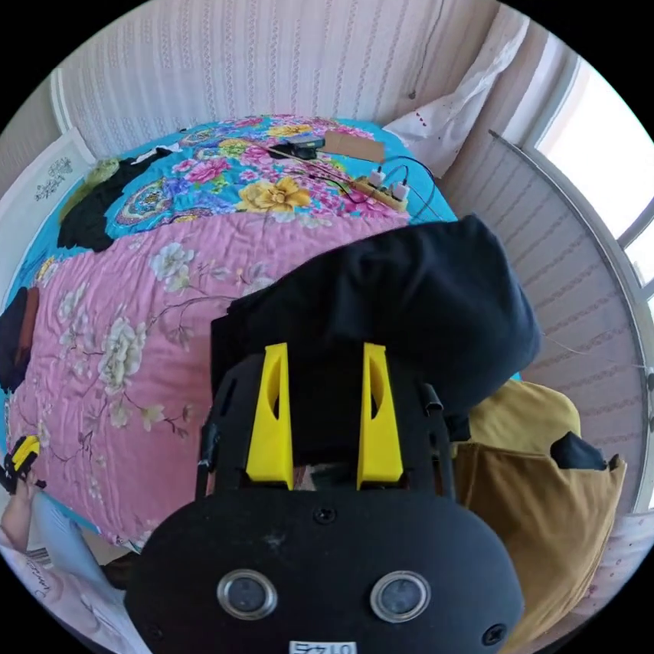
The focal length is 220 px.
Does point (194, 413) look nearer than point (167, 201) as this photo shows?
Yes

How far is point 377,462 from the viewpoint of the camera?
5.8 centimetres

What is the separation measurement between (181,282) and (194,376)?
0.677 ft

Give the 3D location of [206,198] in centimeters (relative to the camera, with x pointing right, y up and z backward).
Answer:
(-35.4, 38.9, -52.4)

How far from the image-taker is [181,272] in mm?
400

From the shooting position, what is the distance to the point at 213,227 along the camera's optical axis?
0.464 m

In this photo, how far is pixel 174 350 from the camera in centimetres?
34.1

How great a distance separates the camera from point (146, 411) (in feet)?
0.948

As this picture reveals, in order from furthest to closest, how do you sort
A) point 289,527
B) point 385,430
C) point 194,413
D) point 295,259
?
point 295,259 > point 194,413 > point 385,430 > point 289,527

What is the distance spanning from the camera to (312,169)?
596mm

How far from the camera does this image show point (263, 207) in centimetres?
50.5

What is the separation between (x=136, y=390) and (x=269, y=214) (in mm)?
488

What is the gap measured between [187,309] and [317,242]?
1.002ft

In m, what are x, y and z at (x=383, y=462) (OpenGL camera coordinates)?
(0.018, -0.042, -0.058)

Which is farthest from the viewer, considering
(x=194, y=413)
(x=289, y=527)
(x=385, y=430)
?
(x=194, y=413)

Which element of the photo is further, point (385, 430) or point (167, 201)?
point (167, 201)

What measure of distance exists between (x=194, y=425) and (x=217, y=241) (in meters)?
0.390

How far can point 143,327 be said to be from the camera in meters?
0.354

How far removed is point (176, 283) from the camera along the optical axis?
15.31 inches

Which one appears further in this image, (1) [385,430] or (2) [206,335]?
(2) [206,335]

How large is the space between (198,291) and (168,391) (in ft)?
0.662

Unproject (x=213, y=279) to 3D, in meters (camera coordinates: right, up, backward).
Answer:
(-0.231, 0.101, -0.400)

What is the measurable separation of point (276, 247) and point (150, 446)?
0.464 meters
